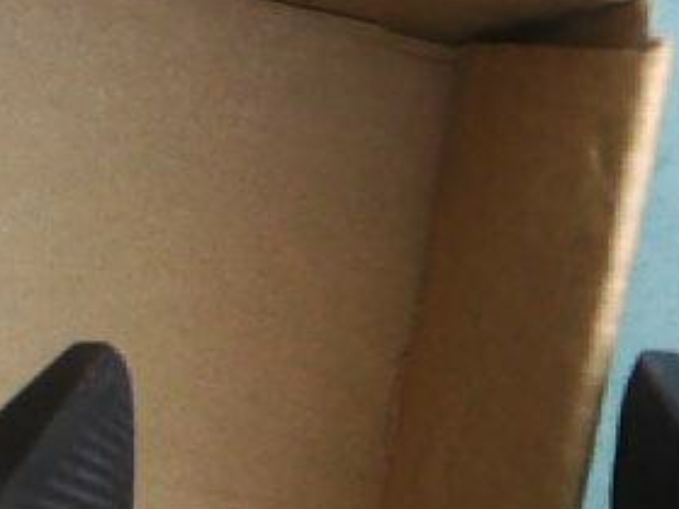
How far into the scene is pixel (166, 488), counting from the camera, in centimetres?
23.3
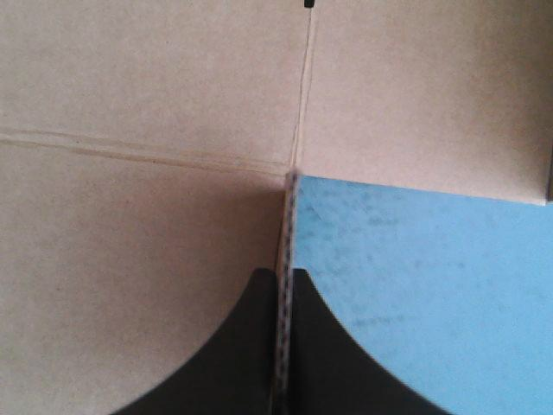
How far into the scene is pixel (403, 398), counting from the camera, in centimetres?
6.4
